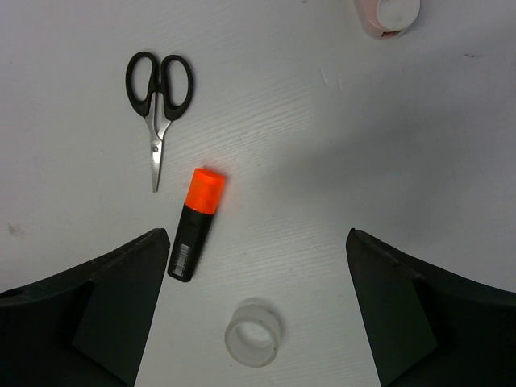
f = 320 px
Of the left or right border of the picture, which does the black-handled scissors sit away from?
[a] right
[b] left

a

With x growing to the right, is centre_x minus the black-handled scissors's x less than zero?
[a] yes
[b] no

b

